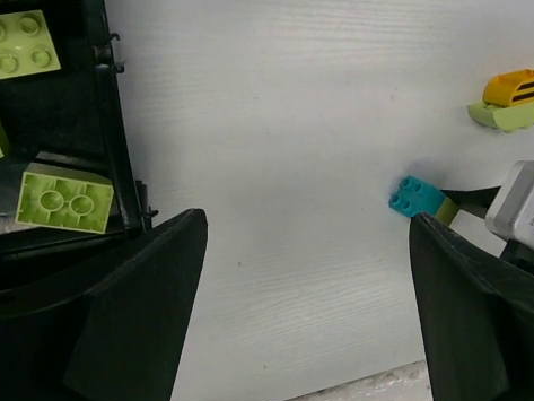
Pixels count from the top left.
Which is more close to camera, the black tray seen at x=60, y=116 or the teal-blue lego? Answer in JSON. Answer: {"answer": "black tray"}
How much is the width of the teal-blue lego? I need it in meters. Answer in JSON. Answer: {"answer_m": 0.035}
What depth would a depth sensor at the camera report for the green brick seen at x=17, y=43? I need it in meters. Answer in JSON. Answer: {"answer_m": 0.225}
